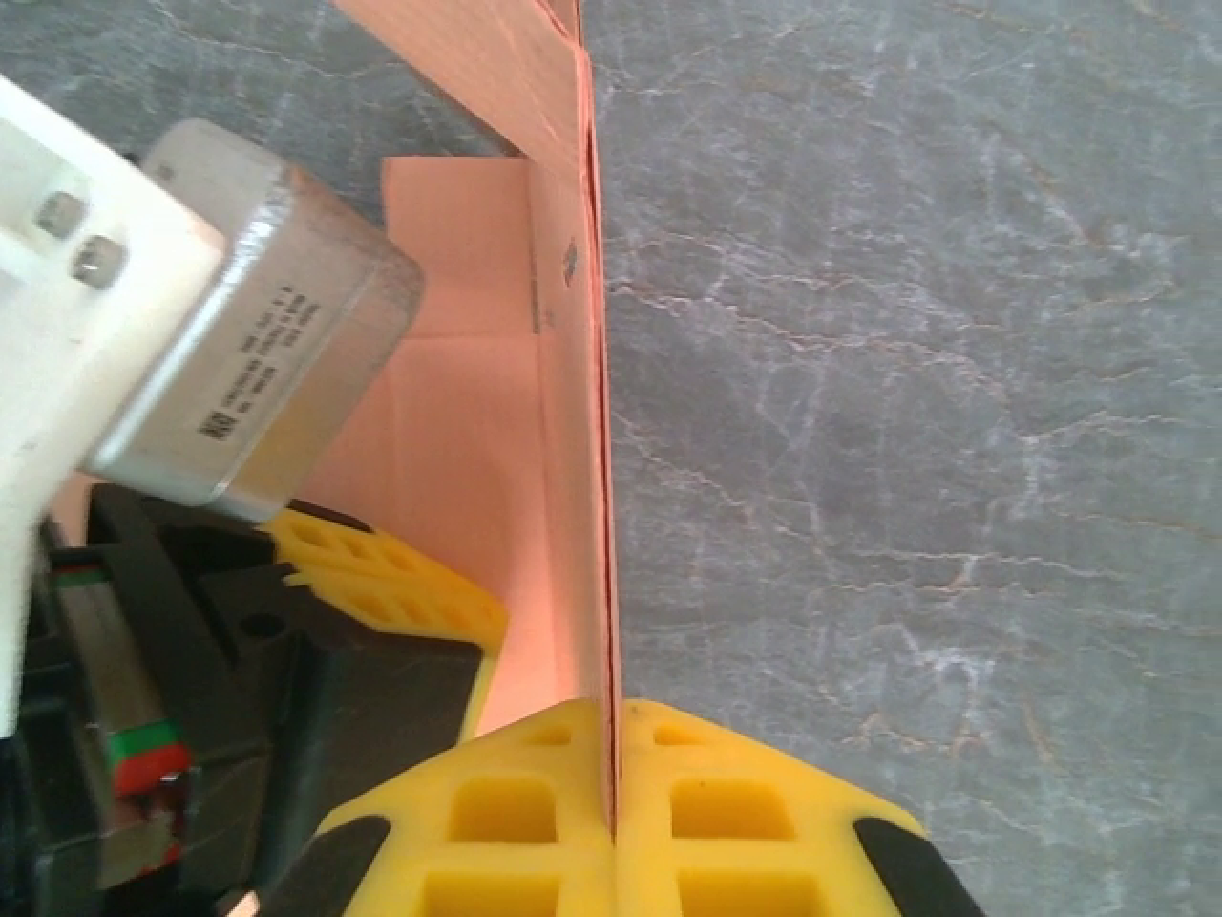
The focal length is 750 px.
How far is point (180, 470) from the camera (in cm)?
9.4
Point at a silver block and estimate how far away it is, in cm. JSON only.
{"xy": [251, 327], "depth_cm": 9.2}
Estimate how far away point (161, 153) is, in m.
0.085
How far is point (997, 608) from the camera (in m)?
0.231
